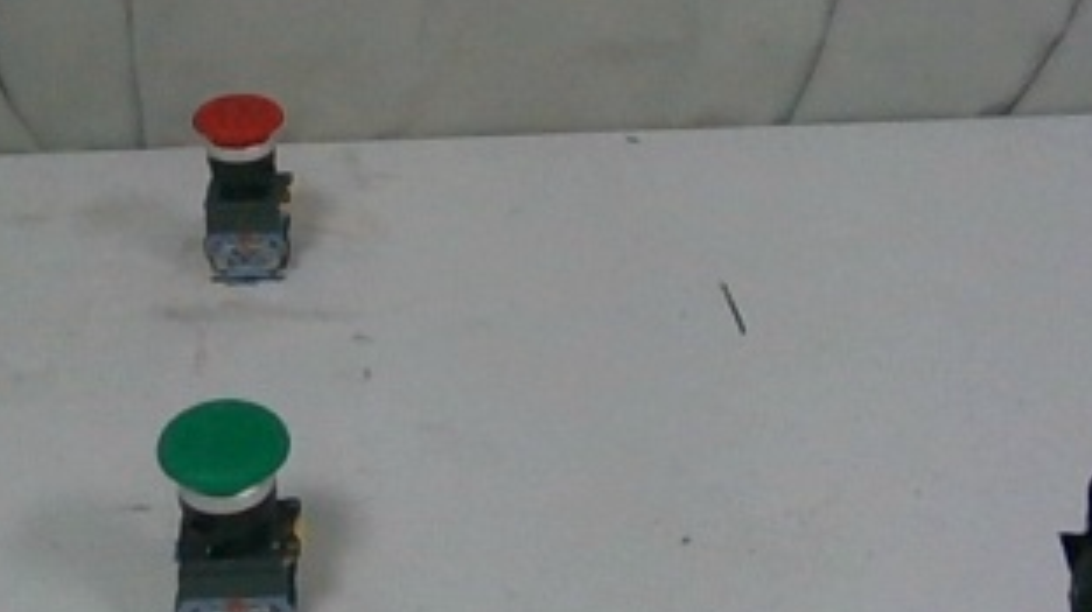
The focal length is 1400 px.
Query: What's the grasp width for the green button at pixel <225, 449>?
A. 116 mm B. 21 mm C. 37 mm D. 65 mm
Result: C
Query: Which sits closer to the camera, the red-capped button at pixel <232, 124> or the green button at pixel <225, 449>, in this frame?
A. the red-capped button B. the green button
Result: B
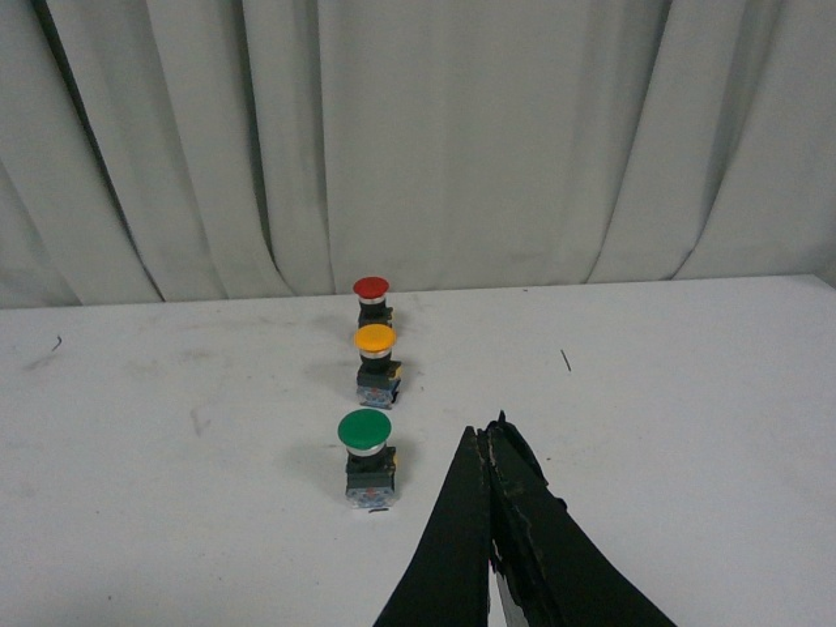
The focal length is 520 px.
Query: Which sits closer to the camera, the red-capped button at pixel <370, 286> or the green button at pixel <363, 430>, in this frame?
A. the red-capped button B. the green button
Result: B
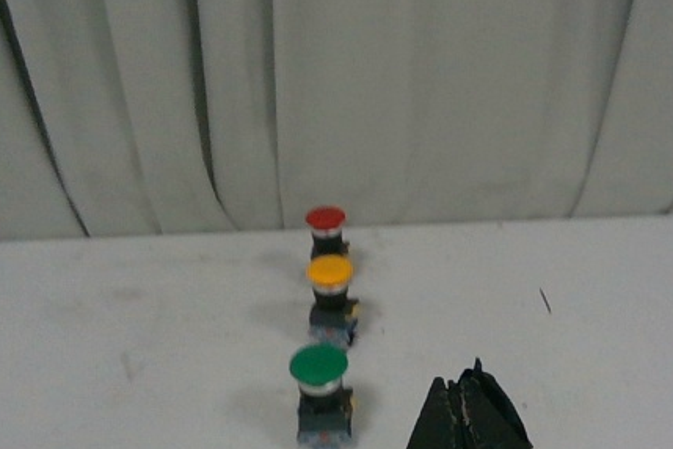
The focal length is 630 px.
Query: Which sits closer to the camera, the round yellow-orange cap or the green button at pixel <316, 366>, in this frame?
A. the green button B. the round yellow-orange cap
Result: A
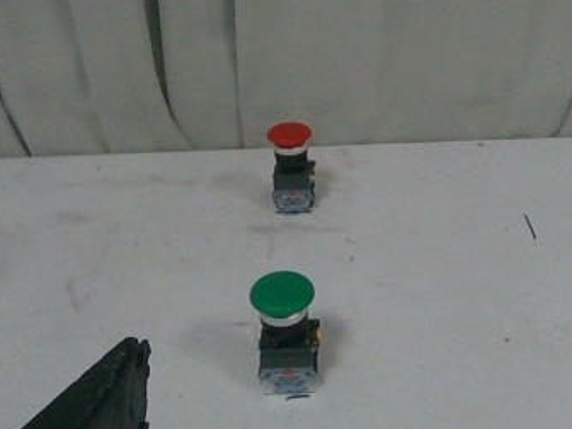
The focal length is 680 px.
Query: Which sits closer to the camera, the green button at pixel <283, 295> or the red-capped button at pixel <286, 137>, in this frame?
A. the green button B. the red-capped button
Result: A
